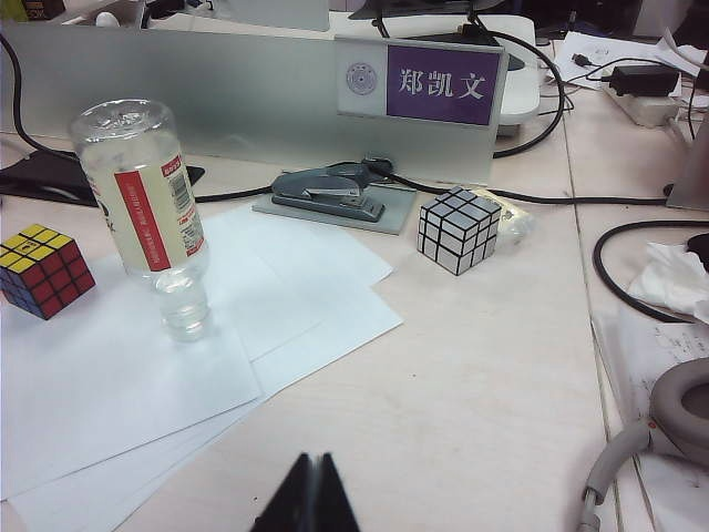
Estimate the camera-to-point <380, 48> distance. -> 54.7 centimetres
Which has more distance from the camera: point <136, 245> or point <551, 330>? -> Point <551, 330>
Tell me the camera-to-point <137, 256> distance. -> 36.7 centimetres
